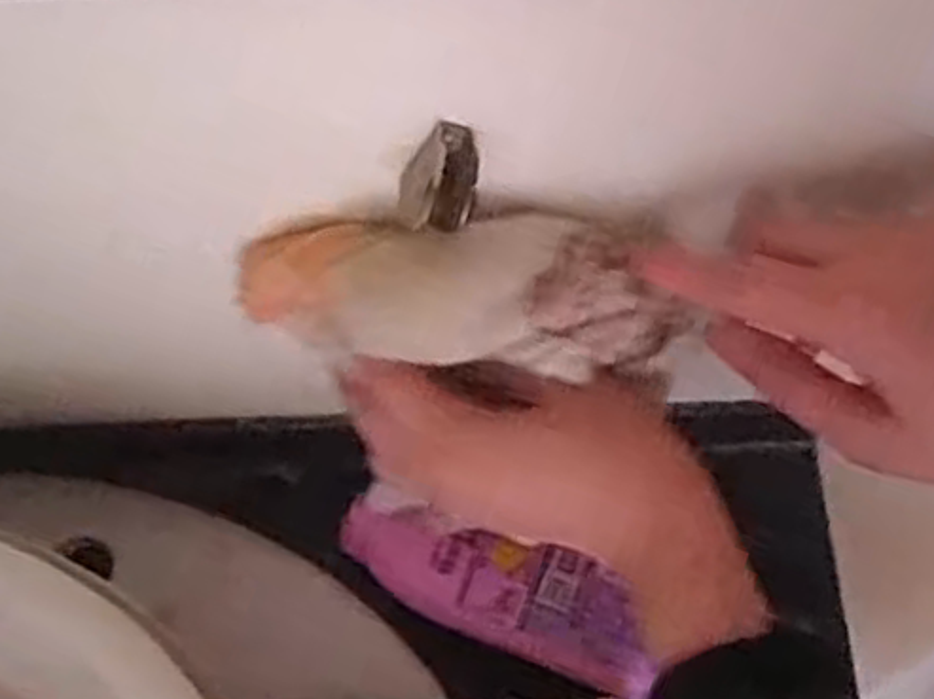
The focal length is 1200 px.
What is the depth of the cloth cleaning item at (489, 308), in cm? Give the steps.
Edges: (235, 273), (688, 320)
True size ≈ 14.7 cm
Size in the image = √((688 − 235)² + (320 − 273)²) = 455 px
Depth = focal length × true size / size in the image = 1200 × 14.7 / 455 = 38.8 cm
